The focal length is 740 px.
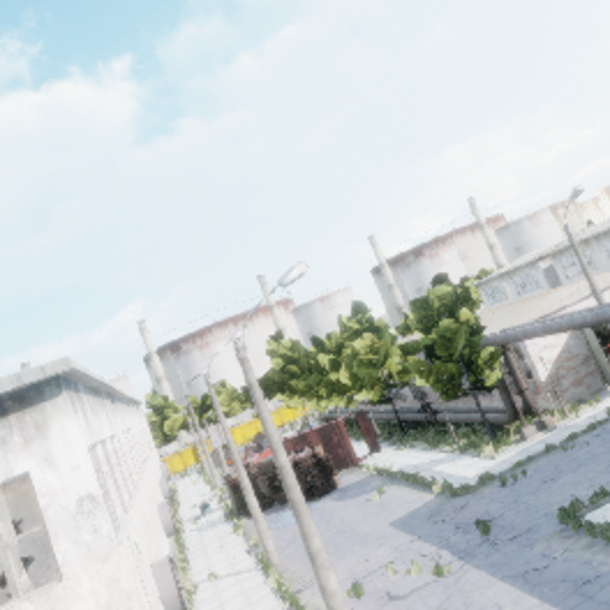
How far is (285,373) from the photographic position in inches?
3139

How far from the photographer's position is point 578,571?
20764mm

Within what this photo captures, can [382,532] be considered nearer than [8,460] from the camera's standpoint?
No

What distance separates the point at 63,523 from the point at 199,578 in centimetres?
2175

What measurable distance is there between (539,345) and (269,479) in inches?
746

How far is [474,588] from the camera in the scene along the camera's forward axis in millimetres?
22806

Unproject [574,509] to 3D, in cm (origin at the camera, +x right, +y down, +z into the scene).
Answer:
(877, 643, 2480)

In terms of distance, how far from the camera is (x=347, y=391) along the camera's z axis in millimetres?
59058

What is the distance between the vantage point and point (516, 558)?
23.6m

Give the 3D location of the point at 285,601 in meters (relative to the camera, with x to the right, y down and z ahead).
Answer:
(-0.62, 10.54, 28.82)

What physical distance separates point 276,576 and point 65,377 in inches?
592

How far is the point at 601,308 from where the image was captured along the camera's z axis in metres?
29.1

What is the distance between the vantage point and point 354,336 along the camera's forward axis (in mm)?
53105

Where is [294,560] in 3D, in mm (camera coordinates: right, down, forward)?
(-354, 10922, 34529)

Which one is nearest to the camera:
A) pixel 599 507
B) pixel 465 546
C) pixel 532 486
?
pixel 599 507

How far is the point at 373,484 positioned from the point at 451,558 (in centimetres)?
1729

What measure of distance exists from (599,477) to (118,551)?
1727 centimetres

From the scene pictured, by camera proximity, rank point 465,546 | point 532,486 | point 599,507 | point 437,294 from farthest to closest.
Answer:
point 437,294 > point 532,486 > point 465,546 > point 599,507

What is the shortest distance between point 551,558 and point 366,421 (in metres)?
29.8

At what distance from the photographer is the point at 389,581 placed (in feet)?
87.1

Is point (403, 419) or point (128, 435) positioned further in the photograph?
point (403, 419)

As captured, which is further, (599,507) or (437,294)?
(437,294)

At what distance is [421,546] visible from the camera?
1124 inches
